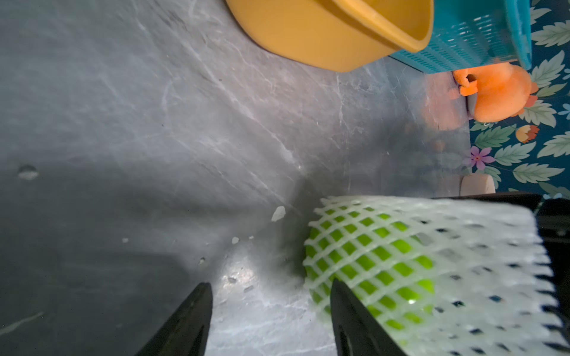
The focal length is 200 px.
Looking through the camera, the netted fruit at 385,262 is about 10.9cm away.
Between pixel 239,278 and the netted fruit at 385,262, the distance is 8.5cm.
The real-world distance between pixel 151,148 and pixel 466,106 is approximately 71.2cm.
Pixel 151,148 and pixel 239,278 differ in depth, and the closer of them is pixel 151,148.
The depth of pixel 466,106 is 51.3cm.
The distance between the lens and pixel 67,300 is 7.9cm.
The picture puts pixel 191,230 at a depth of 10.7cm.
